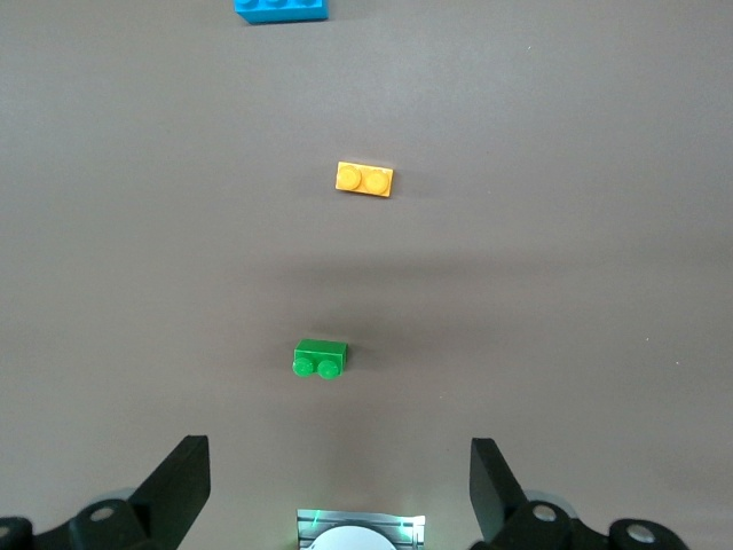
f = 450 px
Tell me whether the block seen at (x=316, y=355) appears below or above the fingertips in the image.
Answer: Above.
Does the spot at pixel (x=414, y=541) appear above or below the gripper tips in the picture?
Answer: Below.
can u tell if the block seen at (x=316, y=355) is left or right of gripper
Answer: left
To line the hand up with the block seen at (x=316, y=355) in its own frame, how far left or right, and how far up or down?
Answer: 2.3in left and 2.7in down.
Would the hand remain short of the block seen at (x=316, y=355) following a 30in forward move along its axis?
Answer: No.
